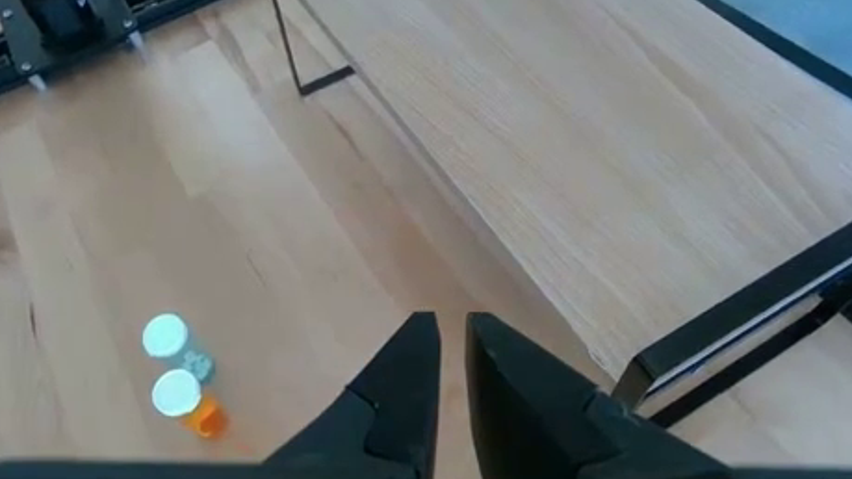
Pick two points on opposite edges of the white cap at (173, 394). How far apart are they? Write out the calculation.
True size ≈ 2.7 cm
Edges: (154, 404), (197, 382)
Size in pixels = √((197 - 154)² + (404 - 382)²) = 48 px
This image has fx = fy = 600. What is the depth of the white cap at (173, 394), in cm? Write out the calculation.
Depth = focal length × true size / size in pixels = 600 × 2.7 / 48 = 33.8 cm
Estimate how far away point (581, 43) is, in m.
0.347
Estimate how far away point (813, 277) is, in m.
0.226
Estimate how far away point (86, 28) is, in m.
0.613
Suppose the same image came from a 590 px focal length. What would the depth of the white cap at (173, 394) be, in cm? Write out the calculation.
Depth = focal length × true size / size in pixels = 590 × 2.7 / 48 = 33.2 cm
